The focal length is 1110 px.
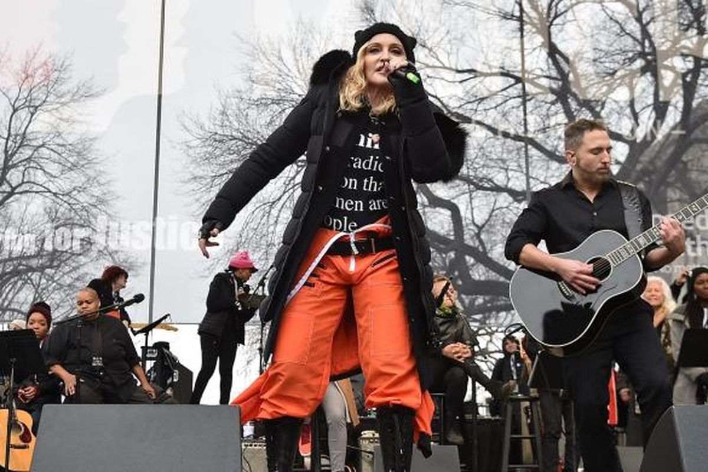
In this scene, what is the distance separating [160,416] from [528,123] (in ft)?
38.4

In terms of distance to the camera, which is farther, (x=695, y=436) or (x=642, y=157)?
(x=642, y=157)

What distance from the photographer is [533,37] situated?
1462cm

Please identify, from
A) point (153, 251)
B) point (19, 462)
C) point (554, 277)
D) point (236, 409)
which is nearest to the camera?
point (236, 409)

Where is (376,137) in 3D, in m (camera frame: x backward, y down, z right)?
(-4.12, -0.37, 0.08)

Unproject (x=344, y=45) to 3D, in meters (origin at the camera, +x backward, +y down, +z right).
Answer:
(-14.31, -2.46, -0.13)

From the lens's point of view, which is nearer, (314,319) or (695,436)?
(695,436)

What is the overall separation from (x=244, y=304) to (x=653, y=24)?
7377 millimetres

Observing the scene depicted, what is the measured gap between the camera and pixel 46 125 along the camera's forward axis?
13766 millimetres

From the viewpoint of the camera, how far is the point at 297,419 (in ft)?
13.1

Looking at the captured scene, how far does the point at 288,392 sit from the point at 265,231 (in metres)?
9.91

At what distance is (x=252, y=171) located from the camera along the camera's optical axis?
426 cm

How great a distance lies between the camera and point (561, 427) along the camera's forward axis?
9.36m

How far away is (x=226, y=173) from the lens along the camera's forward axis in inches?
539

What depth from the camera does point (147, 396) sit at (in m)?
9.29

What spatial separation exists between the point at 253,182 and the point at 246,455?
5.63m

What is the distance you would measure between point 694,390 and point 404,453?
5.02 metres

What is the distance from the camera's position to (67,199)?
1366 centimetres

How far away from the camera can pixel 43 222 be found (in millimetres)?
13547

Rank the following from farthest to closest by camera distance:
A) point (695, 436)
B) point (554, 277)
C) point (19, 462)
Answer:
point (19, 462) > point (554, 277) > point (695, 436)

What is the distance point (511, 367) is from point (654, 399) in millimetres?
6041

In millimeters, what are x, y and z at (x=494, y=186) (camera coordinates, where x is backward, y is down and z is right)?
(-14289, -635, 1814)

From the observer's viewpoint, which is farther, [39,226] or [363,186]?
[39,226]
